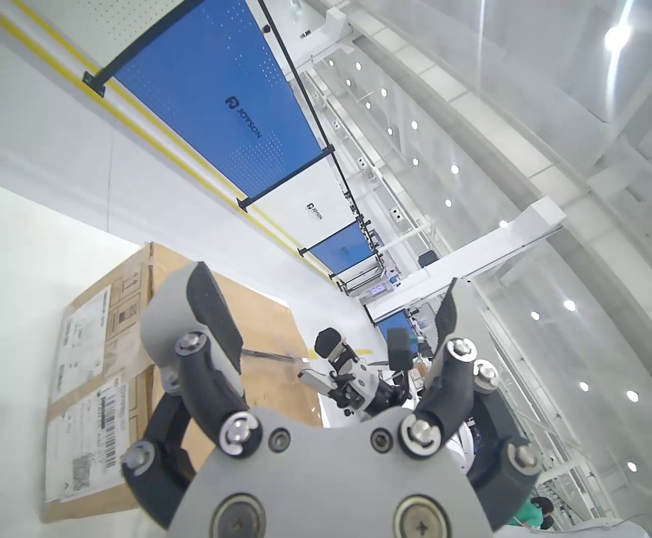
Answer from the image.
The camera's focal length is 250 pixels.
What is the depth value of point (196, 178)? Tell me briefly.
Depth: 2.03 m.
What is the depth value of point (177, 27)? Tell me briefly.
Depth: 1.33 m.
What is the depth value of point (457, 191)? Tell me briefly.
Depth: 8.54 m.
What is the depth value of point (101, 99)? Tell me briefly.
Depth: 1.38 m.
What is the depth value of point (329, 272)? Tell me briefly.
Depth: 5.00 m.
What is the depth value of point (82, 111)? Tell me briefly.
Depth: 1.20 m.
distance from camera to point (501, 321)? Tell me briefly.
I'd say 7.65 m.
